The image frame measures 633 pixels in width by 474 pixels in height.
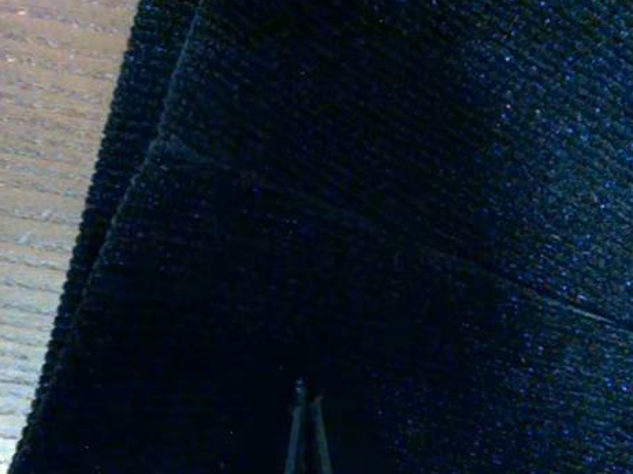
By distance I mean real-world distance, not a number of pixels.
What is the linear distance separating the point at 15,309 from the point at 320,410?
6.7 centimetres

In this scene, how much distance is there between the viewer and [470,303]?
100 mm

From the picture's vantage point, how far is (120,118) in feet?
0.286

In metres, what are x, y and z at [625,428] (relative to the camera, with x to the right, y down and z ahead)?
(0.076, 0.047, 0.111)

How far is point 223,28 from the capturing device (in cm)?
8.6

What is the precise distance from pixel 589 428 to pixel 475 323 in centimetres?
4.2

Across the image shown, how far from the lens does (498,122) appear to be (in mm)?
98

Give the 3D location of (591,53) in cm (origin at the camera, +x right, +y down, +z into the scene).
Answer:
(6.1, -4.1, 10.0)

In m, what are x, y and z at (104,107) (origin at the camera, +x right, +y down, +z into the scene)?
(-0.043, -0.027, 0.089)

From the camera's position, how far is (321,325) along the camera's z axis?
0.095 m

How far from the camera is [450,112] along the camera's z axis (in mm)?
96

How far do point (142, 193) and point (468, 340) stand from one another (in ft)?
0.253

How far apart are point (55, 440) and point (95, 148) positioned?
6.0cm

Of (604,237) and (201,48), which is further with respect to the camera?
(604,237)

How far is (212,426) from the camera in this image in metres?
0.092

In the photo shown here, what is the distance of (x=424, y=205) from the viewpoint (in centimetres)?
9.7

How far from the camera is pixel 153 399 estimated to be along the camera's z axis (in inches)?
3.50

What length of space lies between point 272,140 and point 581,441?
4.06 inches
